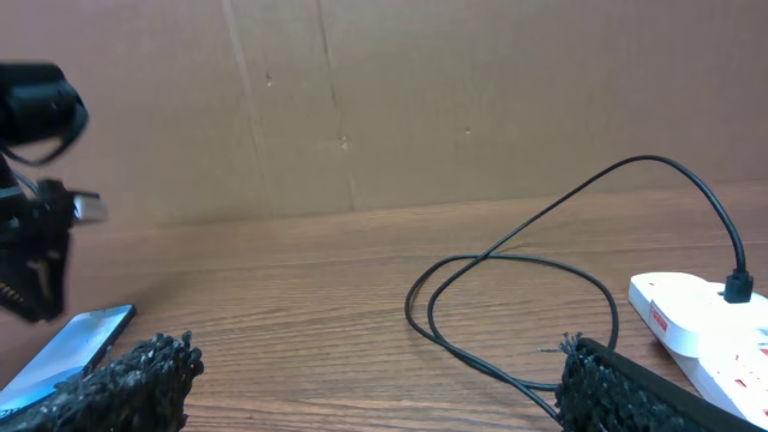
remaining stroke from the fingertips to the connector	148 millimetres
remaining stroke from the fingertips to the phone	227 millimetres
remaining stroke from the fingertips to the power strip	132 millimetres
